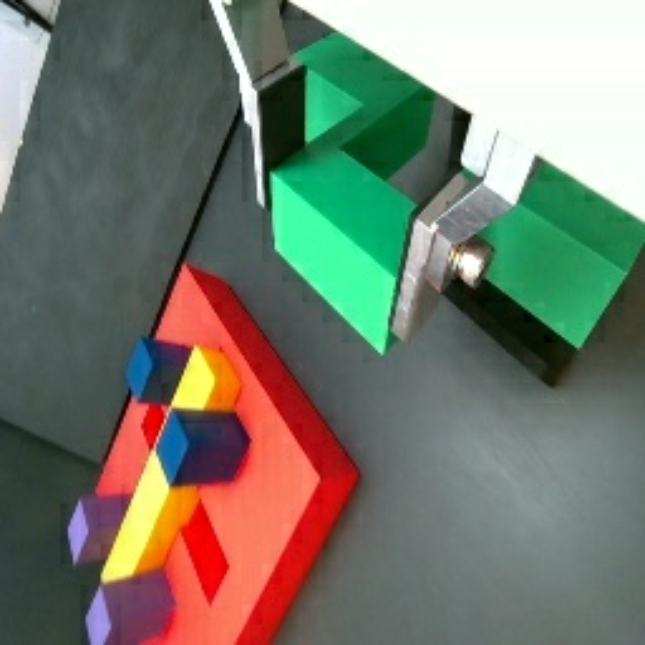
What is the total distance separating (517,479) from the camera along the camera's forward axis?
0.238 meters

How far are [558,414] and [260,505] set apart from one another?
7.97 inches

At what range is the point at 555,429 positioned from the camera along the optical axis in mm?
230

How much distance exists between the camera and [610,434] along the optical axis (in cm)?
21.3

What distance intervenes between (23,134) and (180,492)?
373 millimetres

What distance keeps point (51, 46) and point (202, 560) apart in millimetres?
443

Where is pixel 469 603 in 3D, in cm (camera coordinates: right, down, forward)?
(9.7, 13.1, 24.5)

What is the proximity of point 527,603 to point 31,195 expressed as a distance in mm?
576

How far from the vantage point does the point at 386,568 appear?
0.281 m

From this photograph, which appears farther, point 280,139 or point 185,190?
point 185,190

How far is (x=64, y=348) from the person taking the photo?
51.5 centimetres

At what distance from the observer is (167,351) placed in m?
0.333

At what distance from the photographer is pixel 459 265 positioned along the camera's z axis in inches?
4.49

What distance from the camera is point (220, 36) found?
1.446 feet

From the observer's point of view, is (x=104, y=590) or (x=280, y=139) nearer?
(x=280, y=139)

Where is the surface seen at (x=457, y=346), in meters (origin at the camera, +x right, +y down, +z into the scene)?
(0.098, 0.011, 0.272)

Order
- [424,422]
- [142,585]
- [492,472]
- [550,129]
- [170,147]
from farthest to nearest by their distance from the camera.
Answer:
1. [170,147]
2. [142,585]
3. [424,422]
4. [492,472]
5. [550,129]

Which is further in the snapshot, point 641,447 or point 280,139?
point 641,447

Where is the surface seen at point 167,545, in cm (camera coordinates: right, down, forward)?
(-13.1, 14.7, 34.8)

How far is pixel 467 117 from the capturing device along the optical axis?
0.257 meters

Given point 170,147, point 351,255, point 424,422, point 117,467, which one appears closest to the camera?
point 351,255

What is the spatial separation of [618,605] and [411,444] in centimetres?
12.7

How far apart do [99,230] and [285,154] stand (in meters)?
0.407
